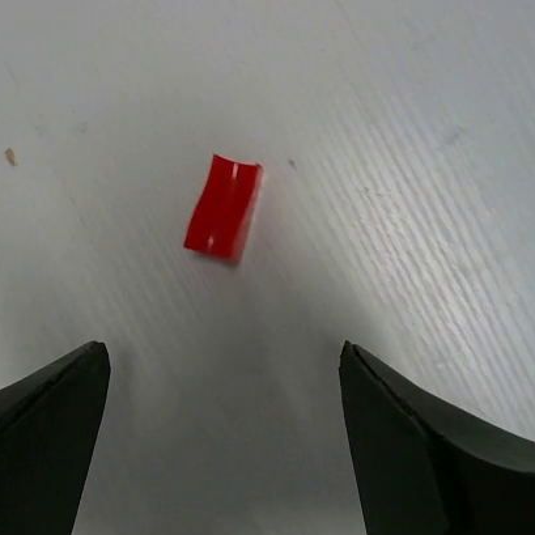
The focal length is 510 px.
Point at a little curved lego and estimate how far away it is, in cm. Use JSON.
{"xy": [224, 208], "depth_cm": 16.3}
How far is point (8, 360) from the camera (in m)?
0.189
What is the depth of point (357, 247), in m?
0.168
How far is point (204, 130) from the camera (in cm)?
17.4
